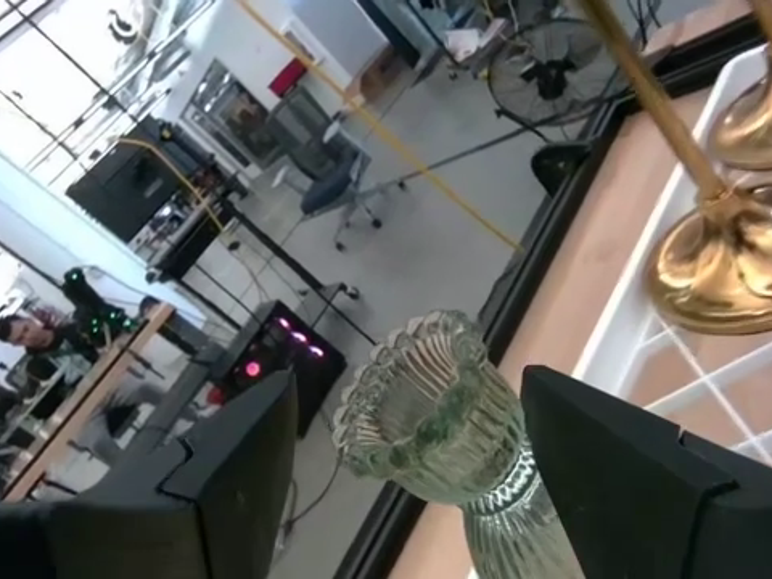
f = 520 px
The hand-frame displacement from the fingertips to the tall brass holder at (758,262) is 11.4 cm to the right, 1.0 cm up and 5.7 cm forward.
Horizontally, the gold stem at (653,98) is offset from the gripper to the right.
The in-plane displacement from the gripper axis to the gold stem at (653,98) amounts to 7.3 cm to the right and 5.8 cm up.
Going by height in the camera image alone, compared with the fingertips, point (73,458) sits lower.
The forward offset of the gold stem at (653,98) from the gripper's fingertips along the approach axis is 5.9 cm.
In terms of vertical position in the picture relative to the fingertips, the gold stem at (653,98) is further up.
